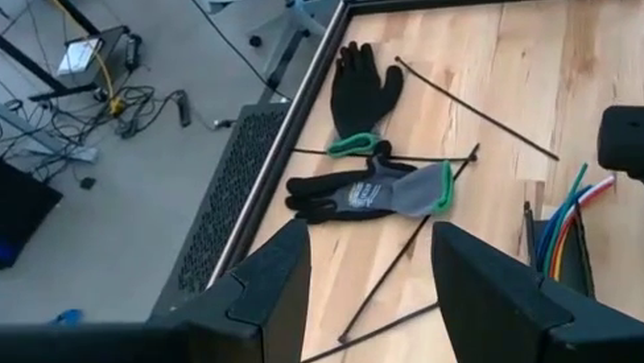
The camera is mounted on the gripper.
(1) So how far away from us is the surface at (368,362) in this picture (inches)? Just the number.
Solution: 18
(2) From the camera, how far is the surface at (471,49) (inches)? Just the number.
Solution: 25
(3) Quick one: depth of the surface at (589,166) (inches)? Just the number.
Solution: 19
